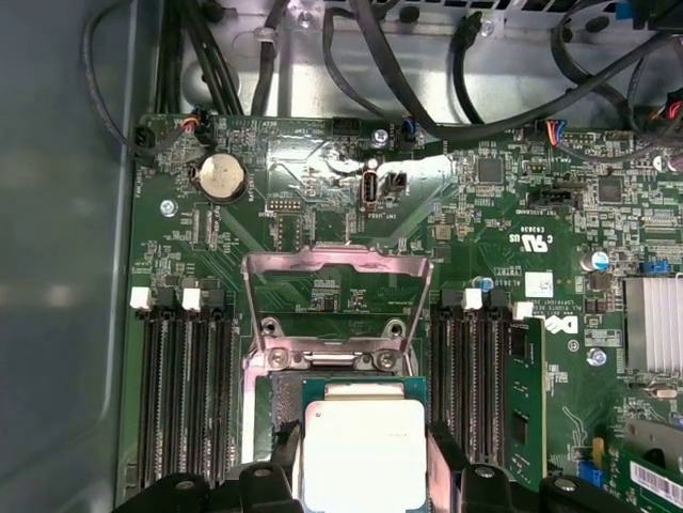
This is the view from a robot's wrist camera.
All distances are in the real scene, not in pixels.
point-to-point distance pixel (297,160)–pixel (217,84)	2 inches
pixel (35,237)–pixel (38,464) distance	3 inches
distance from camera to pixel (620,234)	8 inches
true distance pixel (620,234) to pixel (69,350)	9 inches
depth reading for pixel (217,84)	8 inches
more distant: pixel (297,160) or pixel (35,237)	pixel (297,160)
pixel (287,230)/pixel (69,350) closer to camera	pixel (69,350)
